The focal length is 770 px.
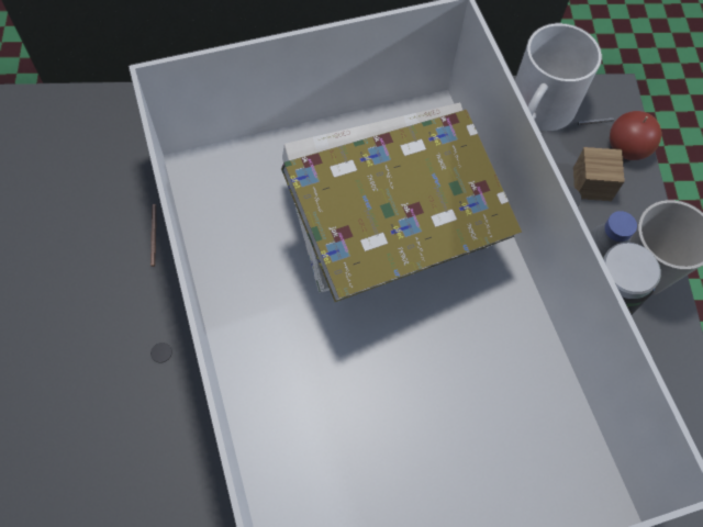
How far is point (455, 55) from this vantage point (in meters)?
0.988

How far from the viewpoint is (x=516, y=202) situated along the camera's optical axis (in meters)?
0.916

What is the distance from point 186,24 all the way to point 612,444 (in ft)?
3.290

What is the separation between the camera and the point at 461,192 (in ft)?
2.783

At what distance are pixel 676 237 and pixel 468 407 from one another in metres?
0.319

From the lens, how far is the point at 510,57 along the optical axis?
4.898ft

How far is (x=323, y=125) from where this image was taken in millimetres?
1016

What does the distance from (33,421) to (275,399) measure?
0.859ft

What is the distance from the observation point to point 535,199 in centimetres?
86.1

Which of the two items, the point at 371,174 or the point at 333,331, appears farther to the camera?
the point at 333,331

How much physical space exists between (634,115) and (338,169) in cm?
41.2

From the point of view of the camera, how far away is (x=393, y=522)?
801mm

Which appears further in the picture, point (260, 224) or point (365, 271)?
point (260, 224)

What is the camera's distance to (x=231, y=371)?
0.865 metres

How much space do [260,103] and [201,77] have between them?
0.096 meters

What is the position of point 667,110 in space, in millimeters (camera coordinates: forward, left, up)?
(2127, -871, 423)

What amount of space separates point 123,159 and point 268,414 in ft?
1.266

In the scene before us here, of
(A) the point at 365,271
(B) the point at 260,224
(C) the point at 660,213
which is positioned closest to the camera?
(A) the point at 365,271

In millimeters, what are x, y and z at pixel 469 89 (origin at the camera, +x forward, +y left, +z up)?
(970, -149, 219)

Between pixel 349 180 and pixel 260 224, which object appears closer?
pixel 349 180

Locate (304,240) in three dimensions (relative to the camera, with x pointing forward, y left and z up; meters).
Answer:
(0.914, 0.055, 0.027)

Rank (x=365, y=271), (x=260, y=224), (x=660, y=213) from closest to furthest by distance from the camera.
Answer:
(x=365, y=271), (x=660, y=213), (x=260, y=224)

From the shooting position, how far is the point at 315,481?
81.6 centimetres
